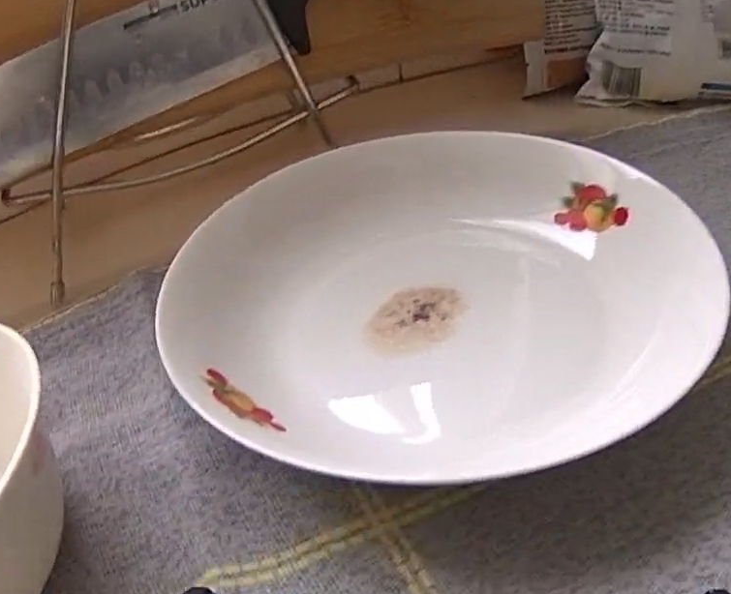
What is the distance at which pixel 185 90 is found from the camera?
0.29m

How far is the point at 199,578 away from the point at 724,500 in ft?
0.47

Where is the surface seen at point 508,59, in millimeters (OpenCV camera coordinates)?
(87, -156, 444)

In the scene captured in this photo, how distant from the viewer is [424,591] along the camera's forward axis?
167 mm

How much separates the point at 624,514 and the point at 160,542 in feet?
0.42

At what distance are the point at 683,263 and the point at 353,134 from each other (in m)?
0.21

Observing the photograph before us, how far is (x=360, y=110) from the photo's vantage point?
406 mm

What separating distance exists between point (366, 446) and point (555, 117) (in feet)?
0.82

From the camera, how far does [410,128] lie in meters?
0.38

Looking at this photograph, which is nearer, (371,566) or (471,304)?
(371,566)

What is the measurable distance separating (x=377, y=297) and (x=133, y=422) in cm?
9.3

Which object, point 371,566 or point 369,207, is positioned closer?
point 371,566

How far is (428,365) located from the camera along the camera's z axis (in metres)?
0.22

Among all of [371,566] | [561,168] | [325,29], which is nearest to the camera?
[371,566]

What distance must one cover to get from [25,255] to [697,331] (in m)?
0.30

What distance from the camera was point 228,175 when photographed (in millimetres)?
361

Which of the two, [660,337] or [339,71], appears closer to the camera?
[660,337]

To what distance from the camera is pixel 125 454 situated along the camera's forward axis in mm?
217

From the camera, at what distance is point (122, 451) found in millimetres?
218

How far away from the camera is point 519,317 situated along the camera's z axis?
9.29 inches

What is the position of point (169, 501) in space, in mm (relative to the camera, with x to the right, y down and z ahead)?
(-58, 57, 199)

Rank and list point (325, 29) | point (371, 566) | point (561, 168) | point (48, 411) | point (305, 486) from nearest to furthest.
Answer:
point (371, 566) < point (305, 486) < point (48, 411) < point (561, 168) < point (325, 29)

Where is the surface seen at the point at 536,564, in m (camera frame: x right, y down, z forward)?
(0.042, 0.066, 0.168)
